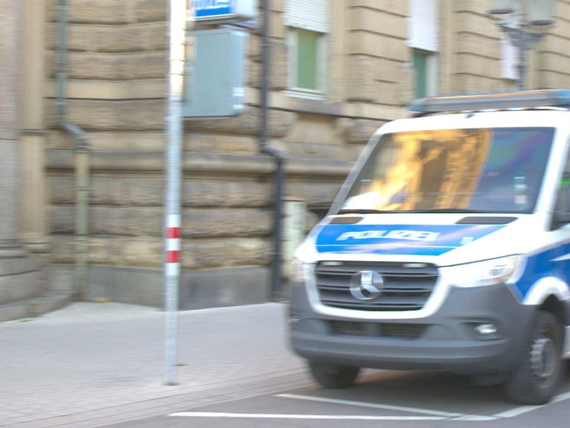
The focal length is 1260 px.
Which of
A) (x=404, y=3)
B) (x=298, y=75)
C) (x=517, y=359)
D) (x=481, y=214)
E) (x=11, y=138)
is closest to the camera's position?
(x=517, y=359)

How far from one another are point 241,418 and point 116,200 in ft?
26.9

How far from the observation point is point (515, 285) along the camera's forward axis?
8926 millimetres

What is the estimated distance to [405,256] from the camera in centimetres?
902

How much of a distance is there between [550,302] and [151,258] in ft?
26.5

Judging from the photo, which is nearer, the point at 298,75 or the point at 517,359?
the point at 517,359

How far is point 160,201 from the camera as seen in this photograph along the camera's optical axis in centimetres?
1629

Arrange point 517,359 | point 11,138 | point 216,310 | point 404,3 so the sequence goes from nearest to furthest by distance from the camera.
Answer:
point 517,359, point 11,138, point 216,310, point 404,3

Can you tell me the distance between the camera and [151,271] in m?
16.4

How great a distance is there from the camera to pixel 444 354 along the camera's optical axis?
8783 millimetres

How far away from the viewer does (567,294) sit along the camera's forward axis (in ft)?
30.7

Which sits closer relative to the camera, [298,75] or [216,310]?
[216,310]

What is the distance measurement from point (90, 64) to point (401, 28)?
5.77 meters

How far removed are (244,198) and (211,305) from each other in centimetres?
151

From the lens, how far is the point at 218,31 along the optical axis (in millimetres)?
16243

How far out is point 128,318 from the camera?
14906mm

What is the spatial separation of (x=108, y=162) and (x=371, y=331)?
818 cm

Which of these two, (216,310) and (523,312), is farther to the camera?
(216,310)

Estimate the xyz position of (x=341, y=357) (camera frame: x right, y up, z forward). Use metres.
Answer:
(0.41, -1.03, 9.17)

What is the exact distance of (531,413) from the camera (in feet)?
30.2

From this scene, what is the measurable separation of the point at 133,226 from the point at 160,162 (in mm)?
944

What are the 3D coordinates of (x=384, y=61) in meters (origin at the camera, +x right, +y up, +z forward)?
(1.57, 2.38, 19.87)

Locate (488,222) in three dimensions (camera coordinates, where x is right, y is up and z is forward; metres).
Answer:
(1.51, -0.07, 9.34)
